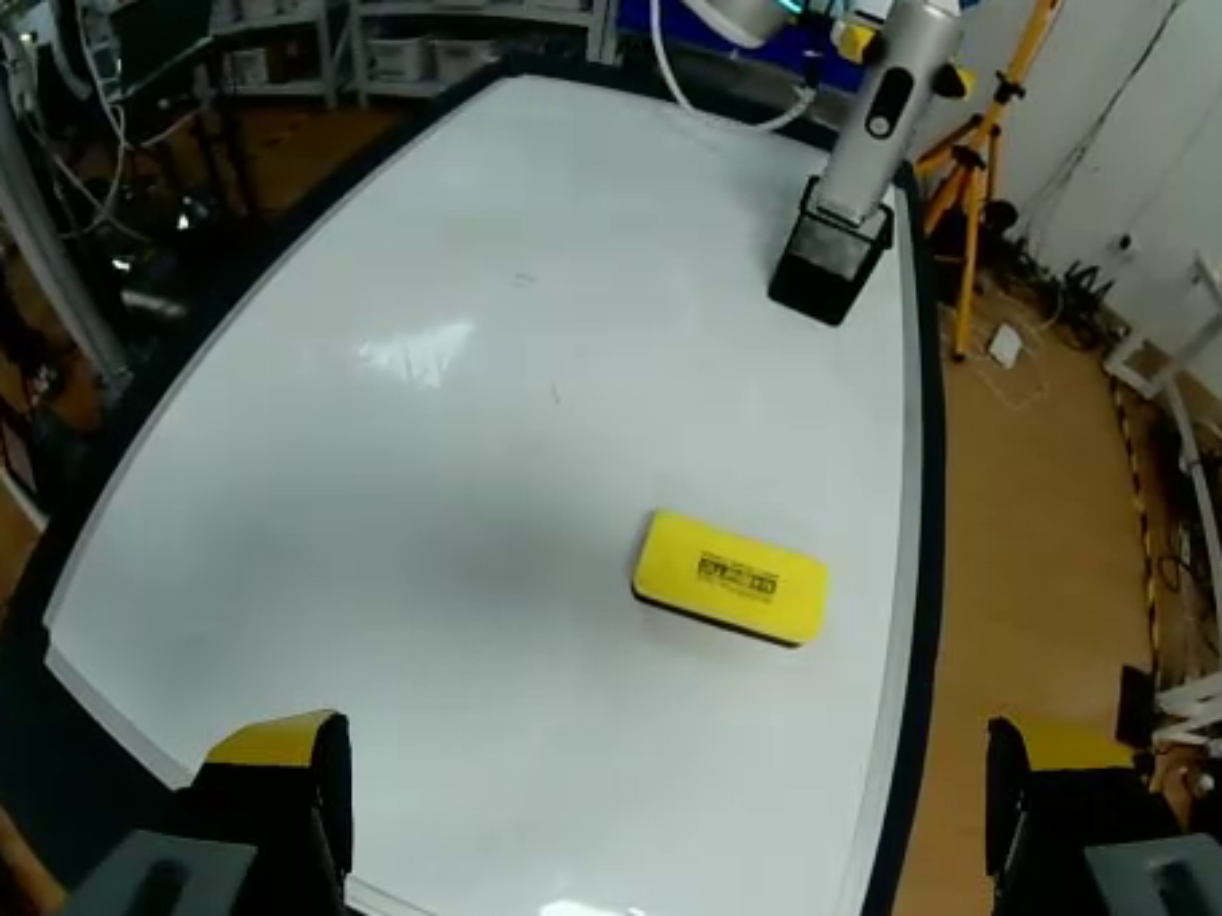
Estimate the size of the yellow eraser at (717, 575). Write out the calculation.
Physical span ≈ 10.6 cm
Endpoints: (643, 551), (822, 610)
Span in the image = sqrt((822 - 643)^2 + (610 - 551)^2) = 188 px
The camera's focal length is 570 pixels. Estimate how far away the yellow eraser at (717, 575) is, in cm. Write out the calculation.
Distance = focal length * physical span / span in the image = 570 * 10.6 / 188 = 32.1 cm
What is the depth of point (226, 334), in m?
0.358
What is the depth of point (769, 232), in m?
0.528
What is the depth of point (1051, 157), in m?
1.753
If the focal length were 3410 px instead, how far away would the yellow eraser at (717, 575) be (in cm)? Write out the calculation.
Distance = focal length * physical span / span in the image = 3410 * 10.6 / 188 = 192.3 cm
